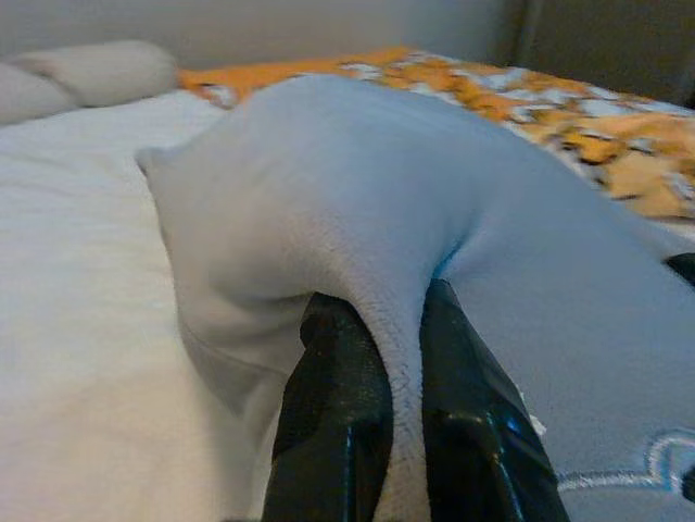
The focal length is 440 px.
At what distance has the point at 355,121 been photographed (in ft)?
0.42

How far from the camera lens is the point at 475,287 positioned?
107 millimetres

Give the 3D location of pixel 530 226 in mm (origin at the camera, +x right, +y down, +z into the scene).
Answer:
(52, -11, 128)

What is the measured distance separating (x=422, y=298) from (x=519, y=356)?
38mm

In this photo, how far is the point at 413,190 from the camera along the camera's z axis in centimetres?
10.0

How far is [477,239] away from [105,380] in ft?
1.25

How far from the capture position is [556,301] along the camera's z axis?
0.11 m

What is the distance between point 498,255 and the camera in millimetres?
116

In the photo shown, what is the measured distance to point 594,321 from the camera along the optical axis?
0.11m

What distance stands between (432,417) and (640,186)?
2.324 ft

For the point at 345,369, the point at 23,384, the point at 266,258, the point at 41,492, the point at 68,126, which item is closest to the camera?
the point at 345,369

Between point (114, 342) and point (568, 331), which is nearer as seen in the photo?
point (568, 331)

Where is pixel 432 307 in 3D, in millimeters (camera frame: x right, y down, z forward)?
(14, 7, 73)

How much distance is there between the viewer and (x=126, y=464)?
1.072 feet

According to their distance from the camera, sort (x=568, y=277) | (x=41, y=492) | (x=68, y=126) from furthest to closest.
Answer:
(x=68, y=126) > (x=41, y=492) > (x=568, y=277)

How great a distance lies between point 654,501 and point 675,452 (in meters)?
0.01

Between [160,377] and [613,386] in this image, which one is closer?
[613,386]

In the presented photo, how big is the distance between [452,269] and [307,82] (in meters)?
0.13

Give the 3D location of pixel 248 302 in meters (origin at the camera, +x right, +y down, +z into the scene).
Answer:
(-0.027, 0.010, 0.120)

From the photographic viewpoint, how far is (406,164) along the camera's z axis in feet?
0.35

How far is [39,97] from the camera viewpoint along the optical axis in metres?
0.89

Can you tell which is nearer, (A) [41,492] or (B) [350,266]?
(B) [350,266]

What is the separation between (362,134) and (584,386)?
0.263 ft
